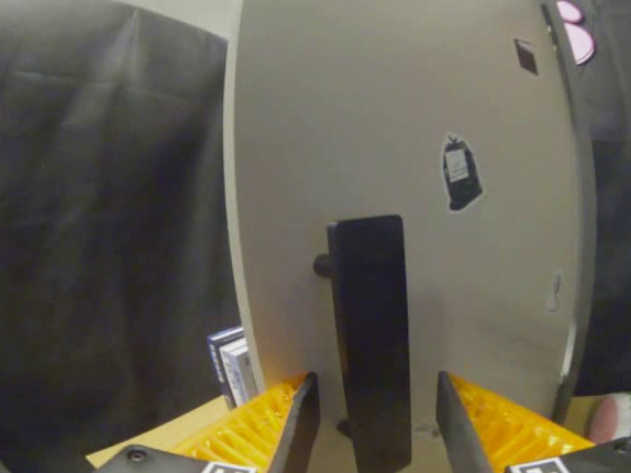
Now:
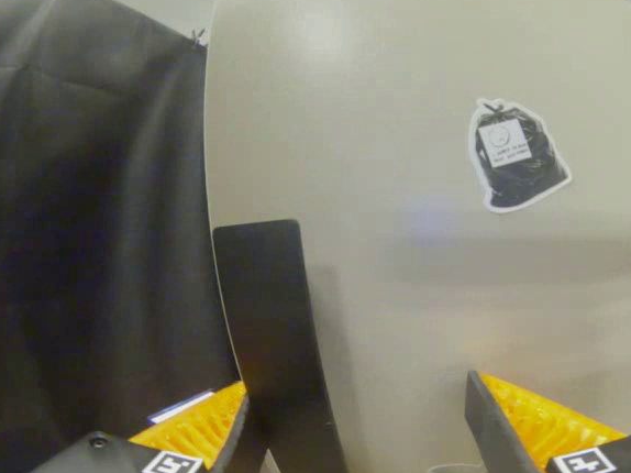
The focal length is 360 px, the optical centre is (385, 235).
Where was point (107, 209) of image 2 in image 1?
[185, 190]
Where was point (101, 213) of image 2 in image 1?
[181, 193]
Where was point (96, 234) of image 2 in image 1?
[176, 208]
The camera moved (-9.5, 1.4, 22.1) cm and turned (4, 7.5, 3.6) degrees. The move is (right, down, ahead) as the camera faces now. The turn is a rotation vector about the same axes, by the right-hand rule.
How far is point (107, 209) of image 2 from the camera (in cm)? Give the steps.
In image 1: (185, 190)
Lens distortion: too large to triangulate
Estimated depth ~ 55.4 cm
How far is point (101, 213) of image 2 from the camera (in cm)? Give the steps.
In image 1: (181, 193)
Lens distortion: too large to triangulate
Estimated depth ~ 54.1 cm
